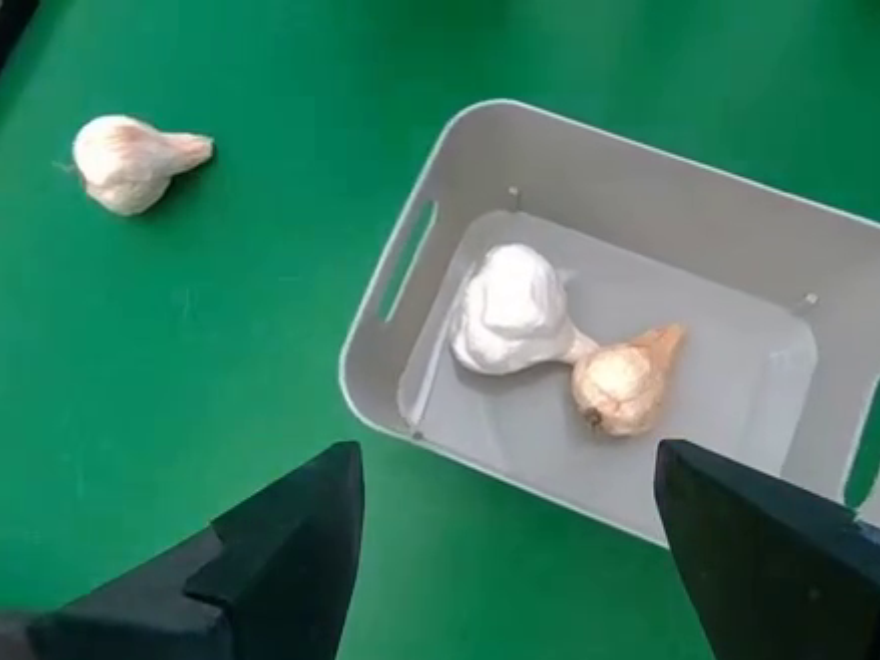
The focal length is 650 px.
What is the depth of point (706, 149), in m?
0.331
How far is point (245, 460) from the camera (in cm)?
31.2
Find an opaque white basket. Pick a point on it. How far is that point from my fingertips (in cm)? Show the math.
Where the fingertips would meet: pixel (508, 481), depth ≈ 11.0 cm
Opaque white basket: pixel (844, 253), depth ≈ 25.3 cm
Forward = object depth - fingertip depth = 25.3 - 11.0 = 14.3 cm
Right of the fingertips ≈ 14.6 cm
Down from the fingertips ≈ -6.4 cm
Distance = √(forward² + right² + down²) = √(14.3² + 14.6² + (-6.4)²) = 21.4 cm
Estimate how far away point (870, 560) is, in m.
0.065
